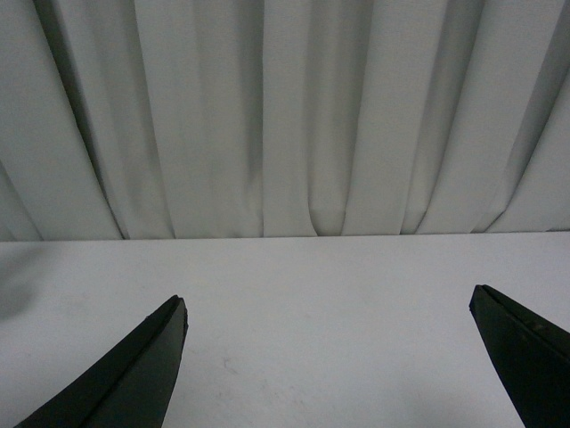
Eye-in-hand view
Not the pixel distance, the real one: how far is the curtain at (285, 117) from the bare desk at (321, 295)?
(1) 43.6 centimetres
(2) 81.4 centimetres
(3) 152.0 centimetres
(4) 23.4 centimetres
4
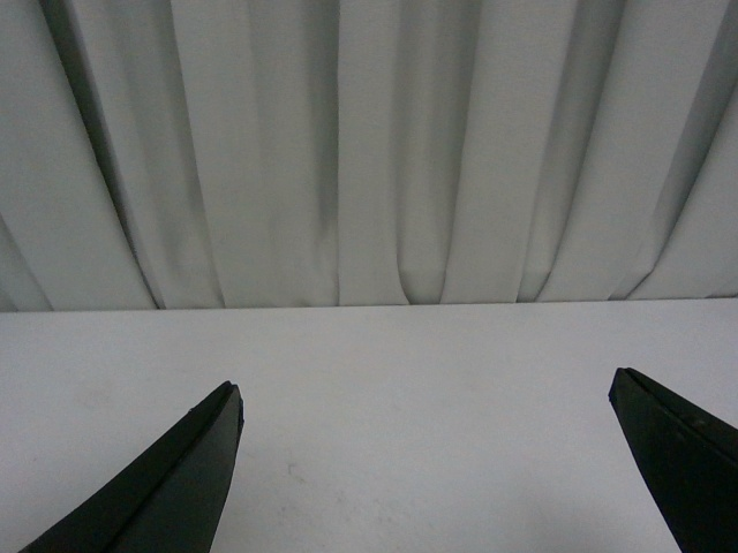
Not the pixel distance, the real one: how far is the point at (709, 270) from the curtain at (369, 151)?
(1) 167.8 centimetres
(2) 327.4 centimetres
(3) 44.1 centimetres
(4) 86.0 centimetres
3
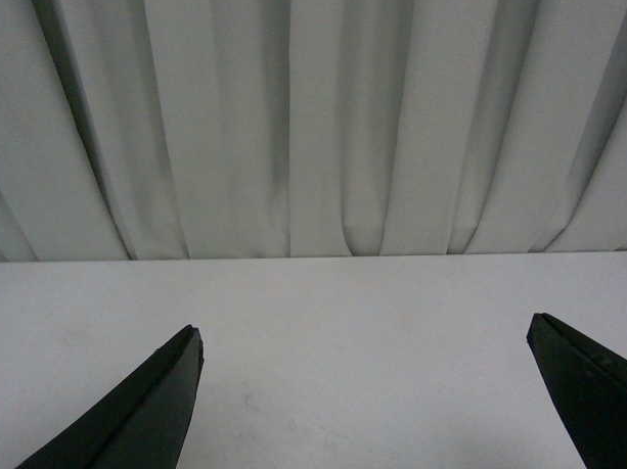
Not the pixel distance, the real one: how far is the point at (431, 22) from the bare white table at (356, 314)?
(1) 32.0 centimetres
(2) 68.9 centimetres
1
